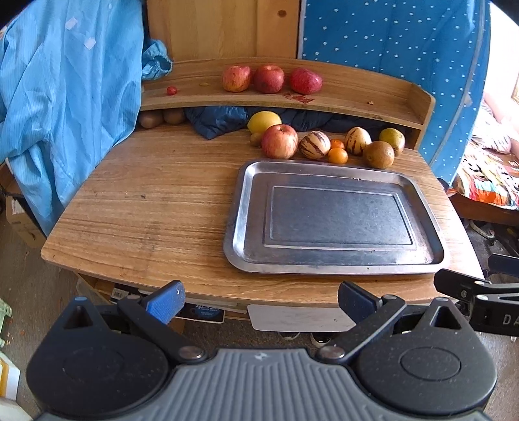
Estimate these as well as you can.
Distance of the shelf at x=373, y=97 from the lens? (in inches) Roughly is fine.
Close to 19 inches.

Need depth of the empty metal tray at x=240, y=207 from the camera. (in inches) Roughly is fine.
It's 12 inches away.

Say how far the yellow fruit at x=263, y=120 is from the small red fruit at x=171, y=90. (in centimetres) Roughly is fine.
Approximately 24 centimetres.

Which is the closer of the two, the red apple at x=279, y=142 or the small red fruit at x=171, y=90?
The red apple is in front.

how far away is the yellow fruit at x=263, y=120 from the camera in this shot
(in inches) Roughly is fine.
Approximately 16 inches.

